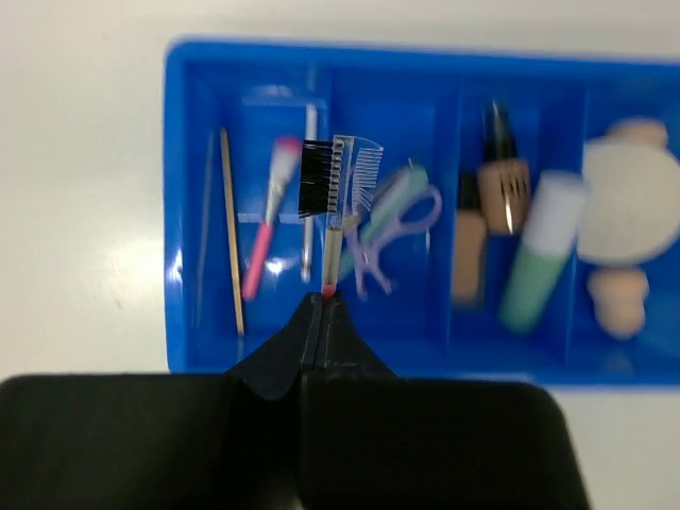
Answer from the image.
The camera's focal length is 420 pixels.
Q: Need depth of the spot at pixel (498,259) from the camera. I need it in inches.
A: 13 in.
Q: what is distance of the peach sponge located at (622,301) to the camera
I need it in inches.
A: 12 in.
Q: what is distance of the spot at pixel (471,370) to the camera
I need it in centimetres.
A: 25 cm.
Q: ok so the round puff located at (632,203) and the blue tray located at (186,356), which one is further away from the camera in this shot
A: The round puff.
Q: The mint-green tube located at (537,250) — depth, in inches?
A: 11 in.
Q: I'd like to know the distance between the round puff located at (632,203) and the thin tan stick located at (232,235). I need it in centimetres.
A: 29 cm.
